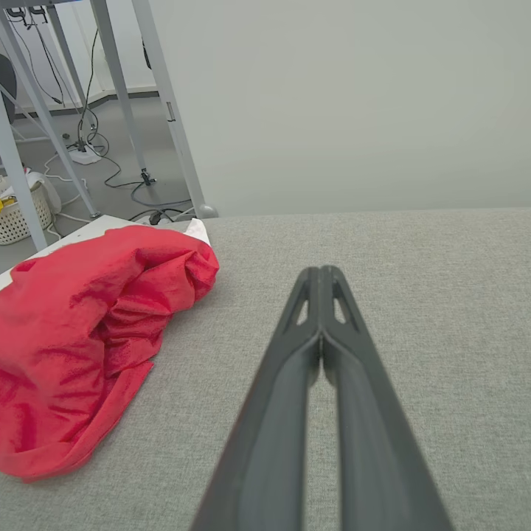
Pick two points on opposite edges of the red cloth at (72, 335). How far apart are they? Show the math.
Physical size ≈ 11.8 cm
Edges: (4, 288), (141, 383)
Size in pixels = √((141 − 4)² + (383 − 288)²) = 167 px
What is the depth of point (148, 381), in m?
0.26
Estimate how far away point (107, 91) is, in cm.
245.7
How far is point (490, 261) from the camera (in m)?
0.33
